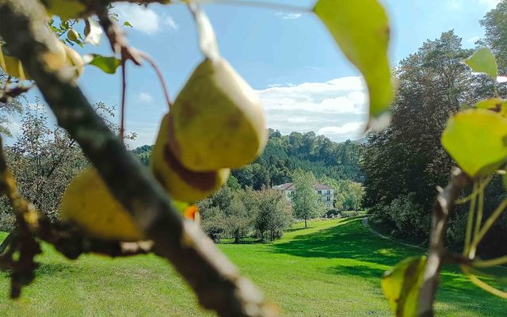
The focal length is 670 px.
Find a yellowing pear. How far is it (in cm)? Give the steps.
Pixel: (217, 120)
Edges: (216, 169), (217, 59)
Size in pixels = sqrt((217 - 216)^2 + (169 - 59)^2) = 110 px
True size: about 7.2 cm
Depth = focal length * true size / size in pixels = 670 * 7.2 / 110 = 43.9 cm
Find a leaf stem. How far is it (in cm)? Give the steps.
Pixel: (123, 99)
Edges: (122, 141), (123, 58)
Size in pixels = sqrt((123 - 122)^2 + (141 - 58)^2) = 83 px
True size: about 5.5 cm
Depth = focal length * true size / size in pixels = 670 * 5.5 / 83 = 44.4 cm
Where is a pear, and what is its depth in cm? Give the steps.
Pixel: (104, 210)
Edges: (62, 199), (196, 219)
Size in pixels = sqrt((196 - 62)^2 + (219 - 199)^2) = 135 px
True size: about 8.9 cm
Depth = focal length * true size / size in pixels = 670 * 8.9 / 135 = 44.2 cm
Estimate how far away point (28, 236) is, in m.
0.432
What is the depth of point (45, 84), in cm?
42.5
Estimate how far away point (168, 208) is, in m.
0.421
